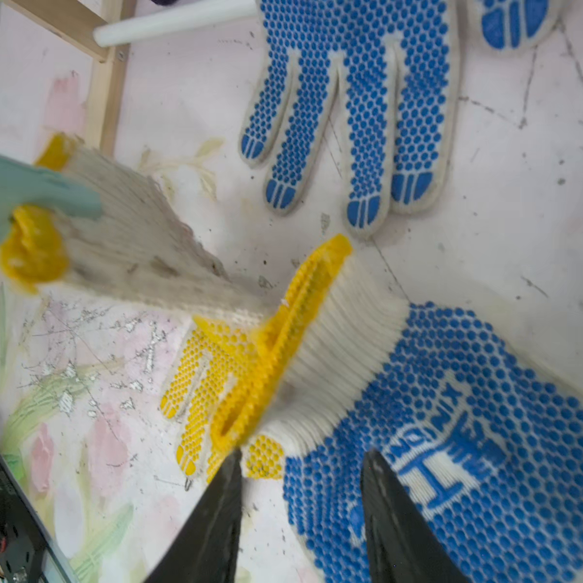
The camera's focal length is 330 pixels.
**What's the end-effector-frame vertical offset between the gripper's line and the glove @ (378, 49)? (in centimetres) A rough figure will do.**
Up 11 cm

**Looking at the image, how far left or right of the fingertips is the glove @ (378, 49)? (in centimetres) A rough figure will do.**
Right 4 cm

